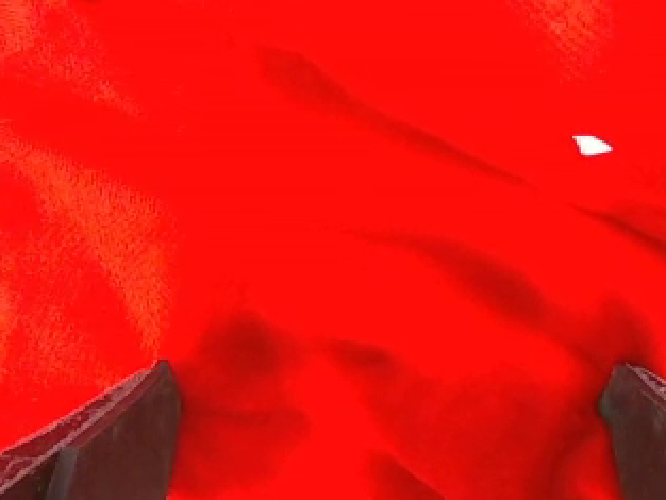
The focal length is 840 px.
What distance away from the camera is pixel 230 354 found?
0.490 ft

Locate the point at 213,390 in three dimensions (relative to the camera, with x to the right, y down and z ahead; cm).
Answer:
(-2.1, 2.5, 15.1)

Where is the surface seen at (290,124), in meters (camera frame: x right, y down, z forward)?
(-0.007, -0.021, 0.144)

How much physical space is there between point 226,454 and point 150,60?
0.070m

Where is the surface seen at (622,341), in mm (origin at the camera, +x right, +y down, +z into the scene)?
(50, 16, 141)

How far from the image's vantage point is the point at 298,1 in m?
0.135

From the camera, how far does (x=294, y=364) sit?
14.8cm

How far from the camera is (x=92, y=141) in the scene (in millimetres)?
148

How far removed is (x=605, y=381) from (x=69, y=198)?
9.9cm

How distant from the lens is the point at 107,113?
0.481 feet

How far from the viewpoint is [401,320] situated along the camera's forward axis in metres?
0.143

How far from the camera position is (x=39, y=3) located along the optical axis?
0.474 ft

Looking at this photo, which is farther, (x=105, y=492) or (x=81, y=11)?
(x=81, y=11)

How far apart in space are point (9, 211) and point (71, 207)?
0.012m

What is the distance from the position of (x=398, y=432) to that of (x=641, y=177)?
59 mm

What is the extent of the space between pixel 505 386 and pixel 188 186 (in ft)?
0.212

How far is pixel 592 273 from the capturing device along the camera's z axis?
5.45 inches

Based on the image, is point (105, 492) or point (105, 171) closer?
point (105, 492)

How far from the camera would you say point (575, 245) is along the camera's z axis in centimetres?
13.8
